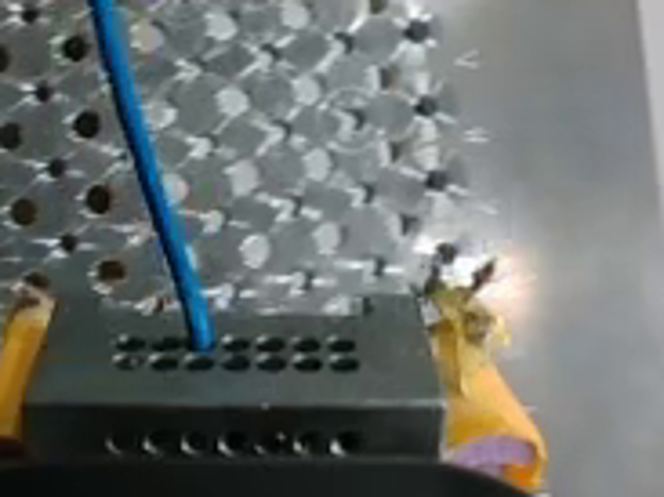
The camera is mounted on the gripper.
From this vantage point, how far off is the surface at [538, 331]? About 30.5 centimetres.
What's the distance to the surface at [513, 190] from the camera position? It's roughly 30.3 centimetres from the lens.
Guess how far the surface at [651, 27] is from the lens. Estimated at 31.9 centimetres.
camera to the surface at [16, 38] distance pls That's 27.7 centimetres.
How far is the surface at [426, 183] from me, looking through this camera? Close to 29.8 centimetres.
